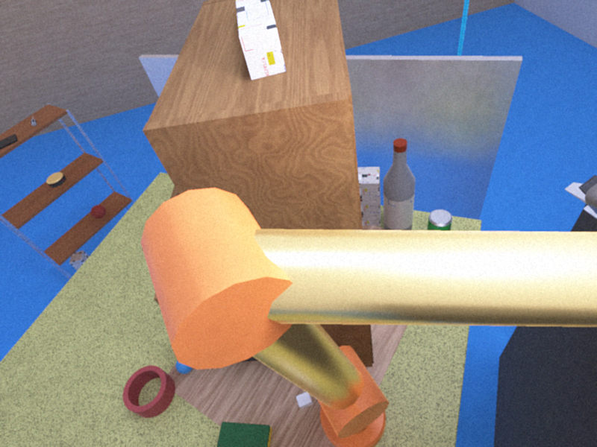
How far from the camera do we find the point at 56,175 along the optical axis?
1.91 meters

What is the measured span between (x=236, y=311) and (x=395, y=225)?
2.606 feet

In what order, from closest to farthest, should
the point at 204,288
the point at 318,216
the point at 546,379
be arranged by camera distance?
the point at 204,288, the point at 318,216, the point at 546,379

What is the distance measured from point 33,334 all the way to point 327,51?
1115 mm

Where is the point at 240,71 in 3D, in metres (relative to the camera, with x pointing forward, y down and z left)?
(0.411, -0.165, 0.063)

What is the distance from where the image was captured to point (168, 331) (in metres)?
0.25

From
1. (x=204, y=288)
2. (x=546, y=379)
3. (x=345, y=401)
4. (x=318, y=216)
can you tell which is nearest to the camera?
(x=204, y=288)

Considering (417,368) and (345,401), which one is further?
(417,368)

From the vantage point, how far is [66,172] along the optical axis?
197.5 centimetres

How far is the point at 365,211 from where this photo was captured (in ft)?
3.42

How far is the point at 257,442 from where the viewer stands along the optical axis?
0.75m

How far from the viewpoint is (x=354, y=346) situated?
744mm

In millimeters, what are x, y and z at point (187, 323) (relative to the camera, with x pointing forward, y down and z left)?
(240, 64, 70)

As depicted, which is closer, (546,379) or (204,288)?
(204,288)

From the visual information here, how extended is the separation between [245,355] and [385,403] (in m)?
0.40

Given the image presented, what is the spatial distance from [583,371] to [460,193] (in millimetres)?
611

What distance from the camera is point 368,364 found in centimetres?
81.8

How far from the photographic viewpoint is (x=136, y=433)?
0.83 meters

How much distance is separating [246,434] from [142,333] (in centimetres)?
40.5

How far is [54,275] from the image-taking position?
236.4 centimetres

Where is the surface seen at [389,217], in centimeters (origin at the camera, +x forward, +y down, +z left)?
(98.0, -1.6, -23.7)

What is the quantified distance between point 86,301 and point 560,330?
125.5 cm

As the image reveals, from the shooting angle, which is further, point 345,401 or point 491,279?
point 345,401
